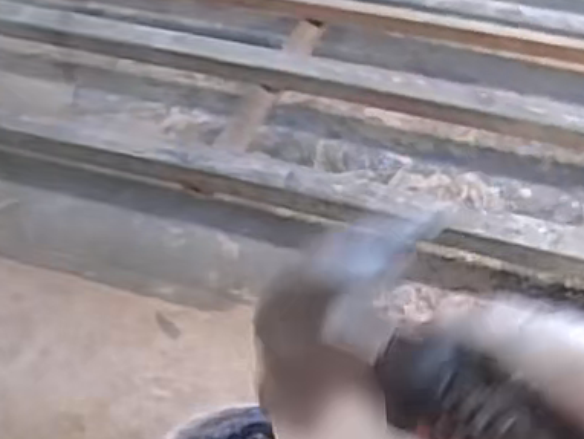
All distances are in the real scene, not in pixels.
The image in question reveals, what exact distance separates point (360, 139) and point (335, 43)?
25.4cm

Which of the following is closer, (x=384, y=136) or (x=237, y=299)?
(x=237, y=299)

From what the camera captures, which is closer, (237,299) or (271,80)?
(237,299)

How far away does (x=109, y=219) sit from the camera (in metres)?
1.263

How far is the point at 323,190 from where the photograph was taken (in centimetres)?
103.0

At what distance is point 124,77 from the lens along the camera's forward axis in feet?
4.785

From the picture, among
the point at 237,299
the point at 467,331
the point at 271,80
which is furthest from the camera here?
the point at 271,80

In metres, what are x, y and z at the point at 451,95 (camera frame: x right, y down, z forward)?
(0.204, -0.157, 1.179)

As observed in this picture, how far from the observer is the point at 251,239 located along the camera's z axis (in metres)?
1.186

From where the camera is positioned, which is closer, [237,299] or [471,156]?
[237,299]

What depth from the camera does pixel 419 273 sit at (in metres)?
1.161

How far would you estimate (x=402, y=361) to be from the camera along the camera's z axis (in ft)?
0.799

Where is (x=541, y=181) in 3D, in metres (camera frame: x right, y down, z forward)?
(0.345, -0.053, 1.269)

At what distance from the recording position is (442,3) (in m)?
1.358

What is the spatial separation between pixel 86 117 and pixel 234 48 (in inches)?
10.73

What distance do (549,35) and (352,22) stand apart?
1.026ft

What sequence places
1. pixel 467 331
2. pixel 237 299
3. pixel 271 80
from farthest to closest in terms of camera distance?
1. pixel 271 80
2. pixel 237 299
3. pixel 467 331

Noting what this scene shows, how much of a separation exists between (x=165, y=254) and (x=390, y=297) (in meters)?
0.330

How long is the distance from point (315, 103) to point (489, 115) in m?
0.281

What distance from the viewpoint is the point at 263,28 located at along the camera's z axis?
1.497 m

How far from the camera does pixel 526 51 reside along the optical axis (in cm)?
135.3

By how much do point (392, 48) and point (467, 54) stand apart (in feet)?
0.389

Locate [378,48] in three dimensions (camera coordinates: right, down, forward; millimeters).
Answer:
(138, -271, 1477)
